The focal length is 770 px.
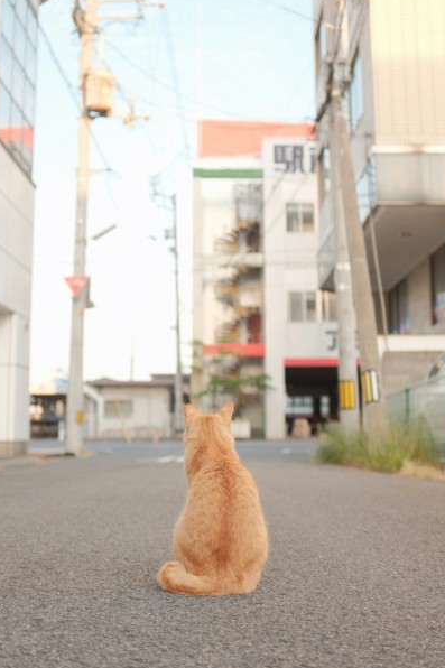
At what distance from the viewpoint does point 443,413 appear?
1088cm

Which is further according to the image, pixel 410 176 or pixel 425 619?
pixel 410 176

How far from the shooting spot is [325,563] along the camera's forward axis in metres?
4.02

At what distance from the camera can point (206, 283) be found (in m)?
43.3

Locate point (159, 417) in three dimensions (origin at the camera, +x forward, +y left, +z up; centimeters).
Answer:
(4724, 386, -513)

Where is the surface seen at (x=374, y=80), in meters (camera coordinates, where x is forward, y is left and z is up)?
(18.80, -3.76, 6.27)

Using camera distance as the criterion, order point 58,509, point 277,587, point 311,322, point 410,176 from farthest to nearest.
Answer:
1. point 311,322
2. point 410,176
3. point 58,509
4. point 277,587

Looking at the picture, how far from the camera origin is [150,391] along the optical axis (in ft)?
155

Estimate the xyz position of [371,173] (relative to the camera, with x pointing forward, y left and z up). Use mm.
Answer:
(18614, -3636, 3923)

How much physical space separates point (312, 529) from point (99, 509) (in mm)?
2057

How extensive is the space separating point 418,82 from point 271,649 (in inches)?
730

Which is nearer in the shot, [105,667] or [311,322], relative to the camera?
[105,667]

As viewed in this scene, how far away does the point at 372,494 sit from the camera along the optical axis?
7999 millimetres

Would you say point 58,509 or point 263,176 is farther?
point 263,176

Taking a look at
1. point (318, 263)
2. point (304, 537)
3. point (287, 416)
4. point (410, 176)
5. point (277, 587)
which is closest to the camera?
point (277, 587)

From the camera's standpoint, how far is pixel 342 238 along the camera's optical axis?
17166 mm

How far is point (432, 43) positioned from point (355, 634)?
18739 mm

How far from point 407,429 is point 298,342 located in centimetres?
2737

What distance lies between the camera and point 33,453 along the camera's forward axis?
19.9m

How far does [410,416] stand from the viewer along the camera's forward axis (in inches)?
521

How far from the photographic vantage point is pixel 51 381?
49.5 metres

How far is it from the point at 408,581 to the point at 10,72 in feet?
54.1

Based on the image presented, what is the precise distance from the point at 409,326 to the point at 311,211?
1819 cm
